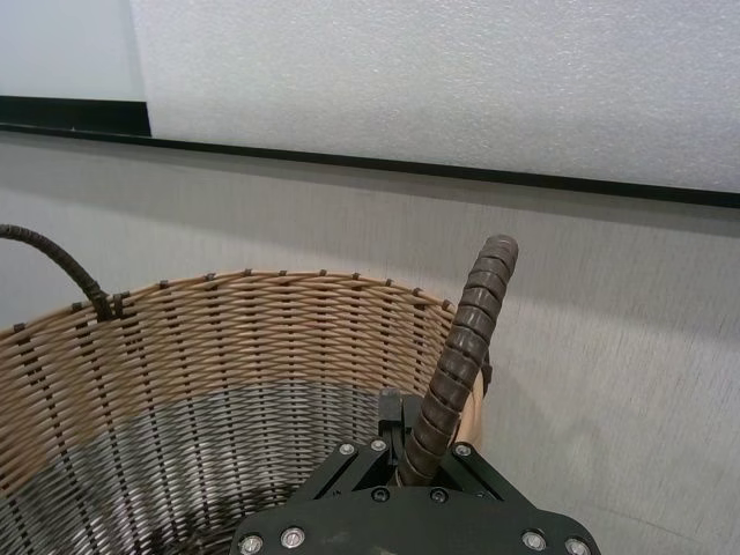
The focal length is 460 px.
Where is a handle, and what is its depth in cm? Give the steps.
Location: (8, 231)
Opposite edges: (9, 224), (110, 309)
Span in pixels = √((110 - 9)² + (309 - 224)²) = 132 px
True span ≈ 9.9 cm
Distance = focal length × true span / span in pixels = 460 × 9.9 / 132 = 34.5 cm
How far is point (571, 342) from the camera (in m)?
0.463
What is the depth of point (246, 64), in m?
0.513
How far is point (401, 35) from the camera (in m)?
0.423
